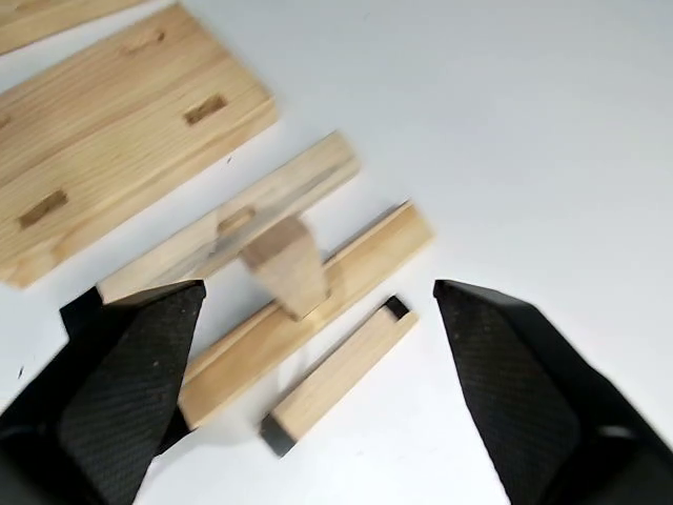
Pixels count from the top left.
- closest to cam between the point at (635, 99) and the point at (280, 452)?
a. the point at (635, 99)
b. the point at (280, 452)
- b.
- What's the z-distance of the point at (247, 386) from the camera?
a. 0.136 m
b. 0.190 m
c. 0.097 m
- b.
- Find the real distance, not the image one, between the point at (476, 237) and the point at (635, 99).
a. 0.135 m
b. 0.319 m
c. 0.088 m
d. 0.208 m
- d.
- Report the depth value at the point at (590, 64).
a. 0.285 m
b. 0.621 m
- a.
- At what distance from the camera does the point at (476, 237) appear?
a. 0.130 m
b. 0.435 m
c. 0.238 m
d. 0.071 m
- c.
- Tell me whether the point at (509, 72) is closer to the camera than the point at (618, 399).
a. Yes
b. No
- b.
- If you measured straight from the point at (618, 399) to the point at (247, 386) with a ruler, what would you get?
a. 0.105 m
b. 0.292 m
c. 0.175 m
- c.
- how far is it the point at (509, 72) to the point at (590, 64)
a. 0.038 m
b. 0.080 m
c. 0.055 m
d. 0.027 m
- b.
